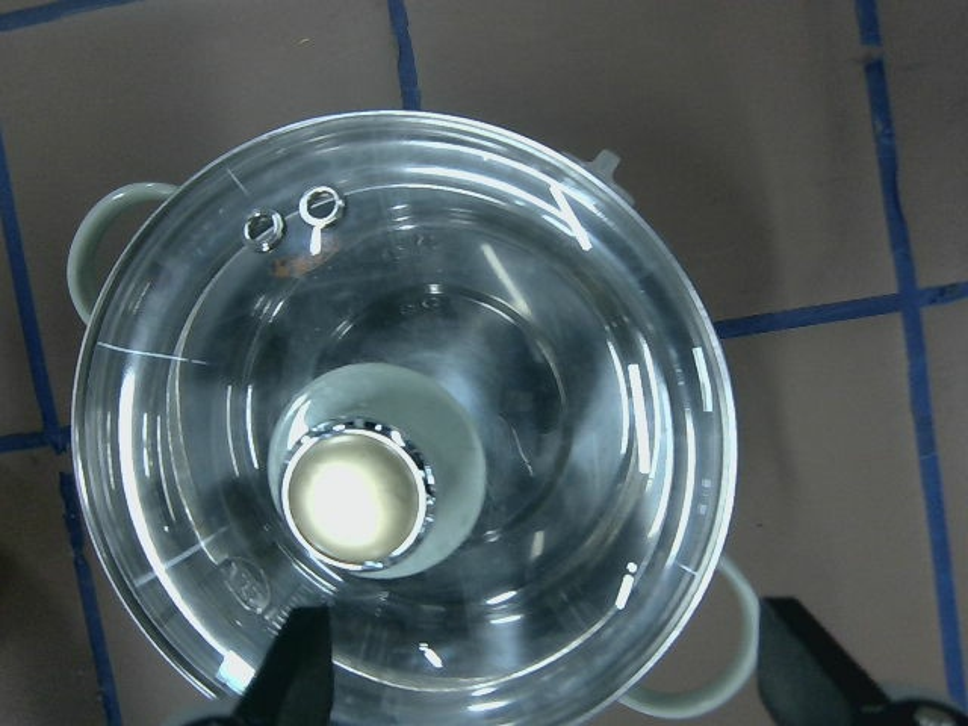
Q: how far ahead of the gripper tips is the lid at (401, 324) along its axis
Use a full sentence.
A: Depth-wise, along the approach, the lid lies in front of the fingers by 0.183 m.
Q: Before grasping, in my camera's picture, do I need to go up or down to point straight at the lid? Use a full sentence.
A: In this camera frame, the fingers aim at the lid once they move up.
Q: left shift needed to align gripper with the lid?
A: Yes
